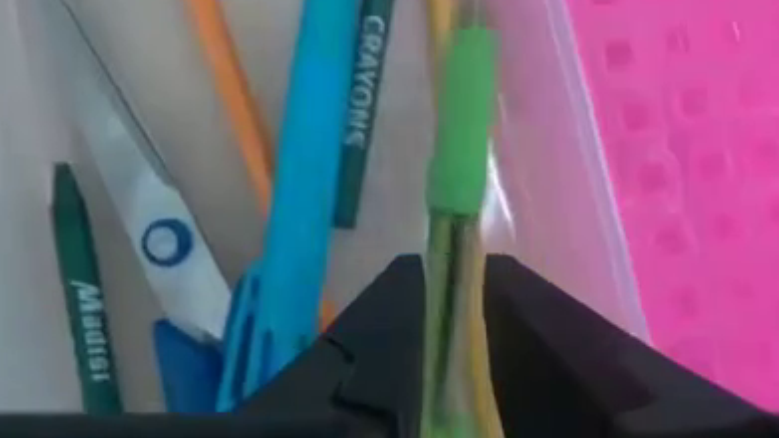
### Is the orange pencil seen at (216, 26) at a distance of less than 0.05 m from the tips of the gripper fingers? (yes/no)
No

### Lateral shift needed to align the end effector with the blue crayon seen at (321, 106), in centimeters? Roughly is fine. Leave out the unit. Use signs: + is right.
-3

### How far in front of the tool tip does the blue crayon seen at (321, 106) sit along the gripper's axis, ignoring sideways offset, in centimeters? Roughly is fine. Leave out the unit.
4

